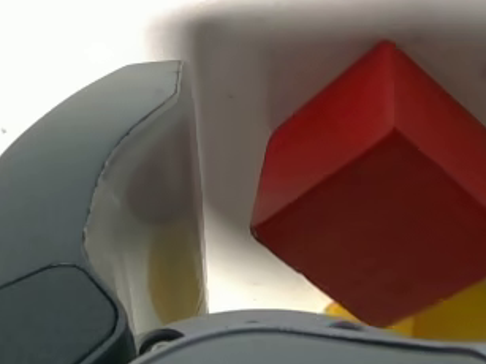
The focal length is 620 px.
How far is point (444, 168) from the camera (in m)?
0.113
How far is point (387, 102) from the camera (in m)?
0.120
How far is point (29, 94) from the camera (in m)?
0.175
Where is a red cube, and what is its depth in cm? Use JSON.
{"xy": [388, 201], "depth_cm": 11.7}
